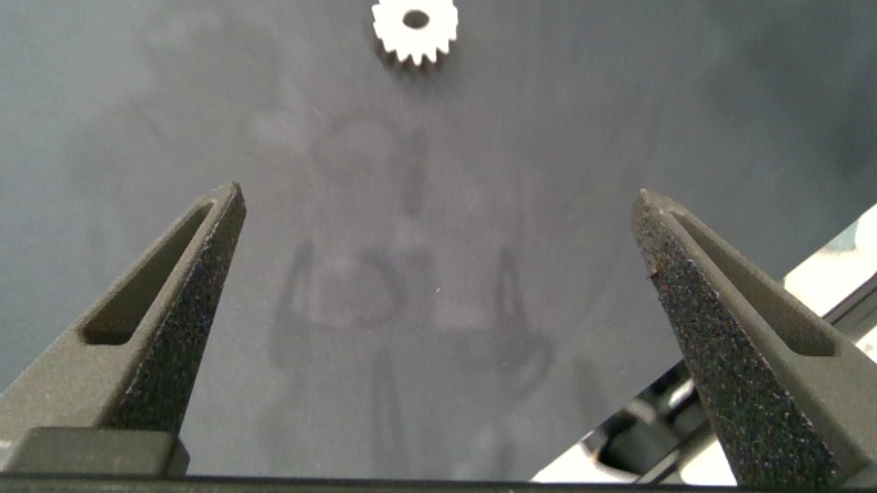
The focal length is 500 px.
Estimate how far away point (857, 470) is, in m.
0.062
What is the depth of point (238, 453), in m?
0.253
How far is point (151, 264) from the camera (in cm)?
9.2
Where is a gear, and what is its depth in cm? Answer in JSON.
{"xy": [415, 11], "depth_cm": 25.1}
